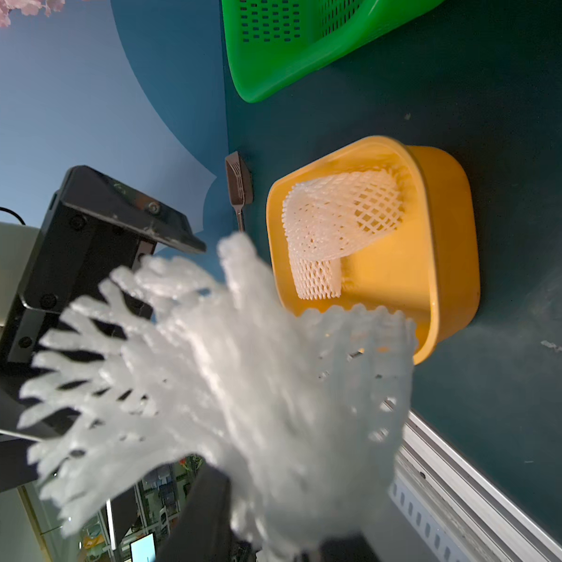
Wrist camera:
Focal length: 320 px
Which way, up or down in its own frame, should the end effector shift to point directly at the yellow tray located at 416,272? Down.
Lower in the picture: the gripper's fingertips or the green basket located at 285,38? The gripper's fingertips.
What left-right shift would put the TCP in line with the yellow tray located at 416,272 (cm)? 14.4 cm right.
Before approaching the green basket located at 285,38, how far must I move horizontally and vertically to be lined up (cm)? 2.9 cm right; 14.2 cm up.
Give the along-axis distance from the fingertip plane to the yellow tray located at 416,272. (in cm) 19.3 cm.
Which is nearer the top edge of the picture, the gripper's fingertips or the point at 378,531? The gripper's fingertips.
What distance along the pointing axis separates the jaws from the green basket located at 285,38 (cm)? 36.3 cm.
